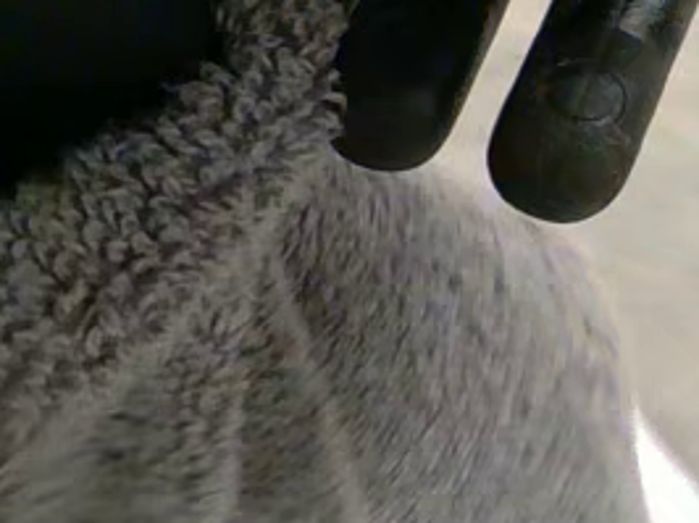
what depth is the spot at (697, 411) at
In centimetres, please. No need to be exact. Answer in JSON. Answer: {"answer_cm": 63}
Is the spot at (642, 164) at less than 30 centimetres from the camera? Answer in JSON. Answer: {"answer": false}
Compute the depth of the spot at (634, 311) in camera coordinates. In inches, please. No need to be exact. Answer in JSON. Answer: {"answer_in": 26}
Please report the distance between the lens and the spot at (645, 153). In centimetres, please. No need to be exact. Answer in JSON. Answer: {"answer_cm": 65}
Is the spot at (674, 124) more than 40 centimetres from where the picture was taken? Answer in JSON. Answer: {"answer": true}
